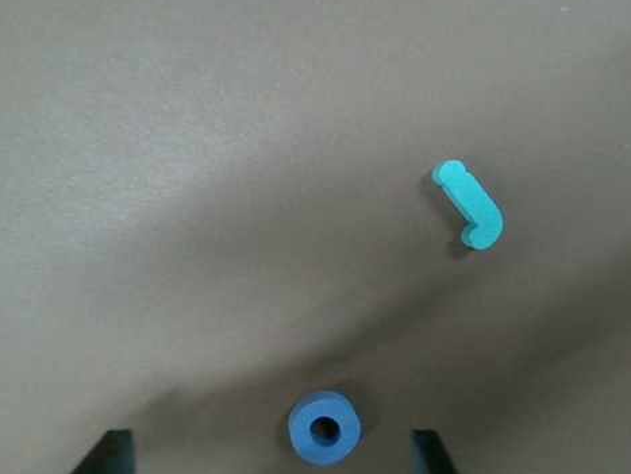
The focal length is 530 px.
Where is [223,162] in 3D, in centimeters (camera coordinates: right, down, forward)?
(-3.2, -2.6, 18.0)

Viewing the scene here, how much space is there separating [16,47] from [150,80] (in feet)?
0.145

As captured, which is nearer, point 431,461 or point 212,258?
point 431,461

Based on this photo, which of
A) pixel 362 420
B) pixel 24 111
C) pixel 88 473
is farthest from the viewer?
pixel 362 420

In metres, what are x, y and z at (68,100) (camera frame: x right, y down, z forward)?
(-0.083, -0.046, 0.173)

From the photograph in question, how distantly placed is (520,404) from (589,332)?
3.8cm

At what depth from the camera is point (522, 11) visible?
0.614 feet

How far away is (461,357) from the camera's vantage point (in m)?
0.196

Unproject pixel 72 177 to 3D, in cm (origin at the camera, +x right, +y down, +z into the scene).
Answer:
(-8.2, -2.0, 17.5)

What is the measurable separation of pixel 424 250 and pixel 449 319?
0.091ft

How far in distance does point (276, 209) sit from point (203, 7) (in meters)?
0.072

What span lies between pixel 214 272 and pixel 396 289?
66mm

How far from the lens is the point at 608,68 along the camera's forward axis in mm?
193

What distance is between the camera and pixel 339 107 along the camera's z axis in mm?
183

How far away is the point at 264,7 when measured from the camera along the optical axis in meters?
0.177

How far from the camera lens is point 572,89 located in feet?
0.630

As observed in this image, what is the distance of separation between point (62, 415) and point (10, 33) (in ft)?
0.430

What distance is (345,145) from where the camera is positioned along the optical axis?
0.605ft

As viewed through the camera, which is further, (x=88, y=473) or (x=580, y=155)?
(x=580, y=155)

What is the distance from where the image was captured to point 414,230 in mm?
190

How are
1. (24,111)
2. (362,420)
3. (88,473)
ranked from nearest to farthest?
(88,473), (24,111), (362,420)

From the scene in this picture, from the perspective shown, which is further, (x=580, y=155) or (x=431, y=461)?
(x=580, y=155)

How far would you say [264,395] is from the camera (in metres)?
0.189
